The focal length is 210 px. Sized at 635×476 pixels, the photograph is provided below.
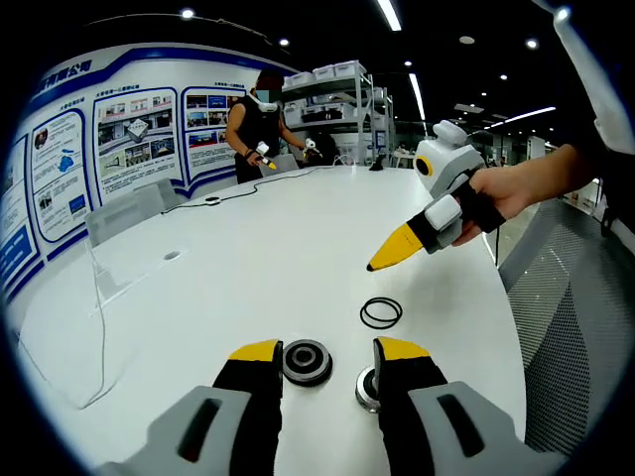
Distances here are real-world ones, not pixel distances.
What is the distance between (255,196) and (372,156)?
8.723 feet

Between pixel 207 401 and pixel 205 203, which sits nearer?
pixel 207 401

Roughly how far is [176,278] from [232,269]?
11.0 cm

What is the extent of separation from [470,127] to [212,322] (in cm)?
734.0

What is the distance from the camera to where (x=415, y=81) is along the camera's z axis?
3.22 m

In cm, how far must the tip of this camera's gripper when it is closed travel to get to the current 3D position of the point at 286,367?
6.0

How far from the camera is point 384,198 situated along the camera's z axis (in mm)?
633

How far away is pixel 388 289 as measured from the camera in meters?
0.26

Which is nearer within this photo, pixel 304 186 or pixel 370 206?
pixel 370 206

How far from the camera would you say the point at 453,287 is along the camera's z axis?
0.794 feet

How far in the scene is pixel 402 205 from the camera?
56.7cm

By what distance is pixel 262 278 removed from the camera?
29.1cm

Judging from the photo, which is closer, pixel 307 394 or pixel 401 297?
pixel 307 394

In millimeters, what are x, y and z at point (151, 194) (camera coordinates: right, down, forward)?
(-799, -222, 704)

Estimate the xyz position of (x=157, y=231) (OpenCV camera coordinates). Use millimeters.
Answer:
(-539, -37, 517)

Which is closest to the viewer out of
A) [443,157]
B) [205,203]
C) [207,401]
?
[207,401]

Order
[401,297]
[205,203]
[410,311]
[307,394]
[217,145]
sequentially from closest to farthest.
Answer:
1. [307,394]
2. [410,311]
3. [401,297]
4. [205,203]
5. [217,145]

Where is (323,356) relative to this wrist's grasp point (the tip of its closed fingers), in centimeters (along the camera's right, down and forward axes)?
(-0.4, 3.4, 3.8)

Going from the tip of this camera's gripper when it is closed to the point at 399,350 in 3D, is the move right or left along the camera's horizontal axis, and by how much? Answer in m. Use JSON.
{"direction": "right", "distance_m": 0.033}

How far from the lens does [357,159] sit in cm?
229.2

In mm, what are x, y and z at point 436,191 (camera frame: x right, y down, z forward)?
(135, -62, 225)

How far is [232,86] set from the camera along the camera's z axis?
1803mm

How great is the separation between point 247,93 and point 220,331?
2.82 m

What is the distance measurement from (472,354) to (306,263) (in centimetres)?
25.9

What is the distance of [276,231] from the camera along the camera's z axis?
445mm

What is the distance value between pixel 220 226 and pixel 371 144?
9.722 feet

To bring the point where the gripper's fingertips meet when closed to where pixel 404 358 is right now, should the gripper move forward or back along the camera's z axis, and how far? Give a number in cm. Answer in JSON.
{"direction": "back", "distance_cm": 3.4}
